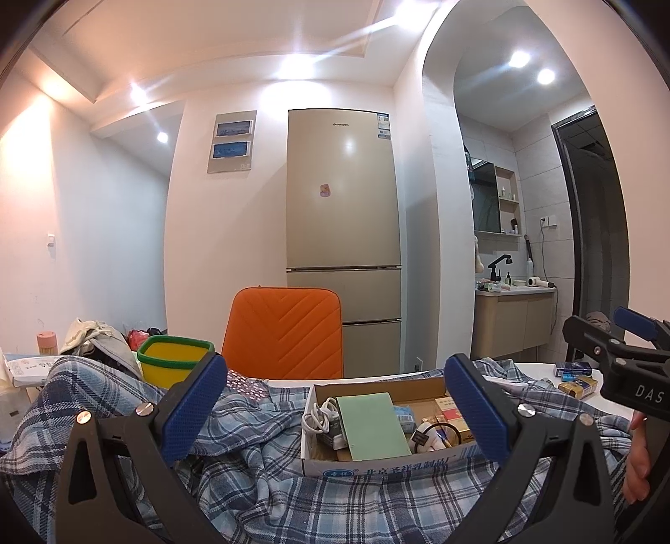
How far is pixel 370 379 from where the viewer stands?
512 mm

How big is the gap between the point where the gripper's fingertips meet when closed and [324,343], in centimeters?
55.0

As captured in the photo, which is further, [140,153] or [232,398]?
[140,153]

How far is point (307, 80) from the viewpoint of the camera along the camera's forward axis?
5.115 feet

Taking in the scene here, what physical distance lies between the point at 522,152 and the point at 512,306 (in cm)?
151.8

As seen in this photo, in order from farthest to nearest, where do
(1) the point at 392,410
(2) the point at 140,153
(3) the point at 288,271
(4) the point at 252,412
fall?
(2) the point at 140,153 > (3) the point at 288,271 > (4) the point at 252,412 > (1) the point at 392,410

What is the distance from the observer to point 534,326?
4.430ft

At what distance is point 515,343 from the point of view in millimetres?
1343

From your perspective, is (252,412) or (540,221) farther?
(540,221)

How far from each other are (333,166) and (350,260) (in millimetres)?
442

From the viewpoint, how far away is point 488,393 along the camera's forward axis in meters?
0.070

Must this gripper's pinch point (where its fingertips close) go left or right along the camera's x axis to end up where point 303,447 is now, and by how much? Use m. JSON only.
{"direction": "left", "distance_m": 0.032}

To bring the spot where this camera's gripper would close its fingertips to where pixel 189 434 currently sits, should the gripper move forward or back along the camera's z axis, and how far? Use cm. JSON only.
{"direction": "back", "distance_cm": 6.4}

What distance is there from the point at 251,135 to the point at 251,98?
1.187 feet

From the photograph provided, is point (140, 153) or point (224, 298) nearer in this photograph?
point (224, 298)

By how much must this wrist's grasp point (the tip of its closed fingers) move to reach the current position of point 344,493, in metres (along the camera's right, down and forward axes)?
(0.010, 0.184, 0.064)

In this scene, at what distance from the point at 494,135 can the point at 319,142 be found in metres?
1.801

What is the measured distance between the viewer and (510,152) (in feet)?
5.788

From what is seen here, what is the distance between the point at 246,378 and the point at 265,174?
1462 millimetres

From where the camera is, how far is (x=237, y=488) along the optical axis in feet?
0.601

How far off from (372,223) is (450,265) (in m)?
0.493

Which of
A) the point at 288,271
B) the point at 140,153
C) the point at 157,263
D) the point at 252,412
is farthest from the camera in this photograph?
the point at 157,263

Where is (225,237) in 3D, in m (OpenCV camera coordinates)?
(-0.709, -0.277, 1.557)

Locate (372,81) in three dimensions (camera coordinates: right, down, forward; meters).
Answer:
(0.304, -1.564, 1.572)

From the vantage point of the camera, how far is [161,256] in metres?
2.934

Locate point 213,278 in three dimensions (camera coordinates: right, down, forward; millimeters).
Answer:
(-788, -4, 1560)

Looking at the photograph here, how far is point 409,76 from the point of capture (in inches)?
51.62
